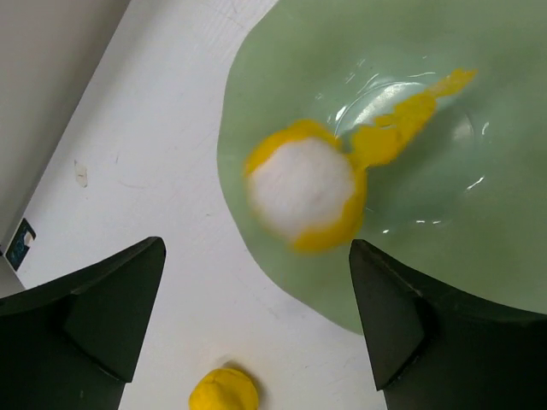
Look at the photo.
Question: Need depth of the spot at pixel column 132, row 206 from the camera. (in mm)
Answer: About 368 millimeters.

Question: Now find how far the spot at pixel column 105, row 359 is from the spot at pixel column 435, row 289. (in mm)
Answer: About 96 millimeters.

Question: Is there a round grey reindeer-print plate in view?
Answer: No.

Question: Given the spot at pixel column 58, row 220 and the bowl at pixel column 479, row 231, return the one farther from the camera. It may not be in the frame, in which case answer "NOT_FOUND".
Answer: The spot at pixel column 58, row 220.

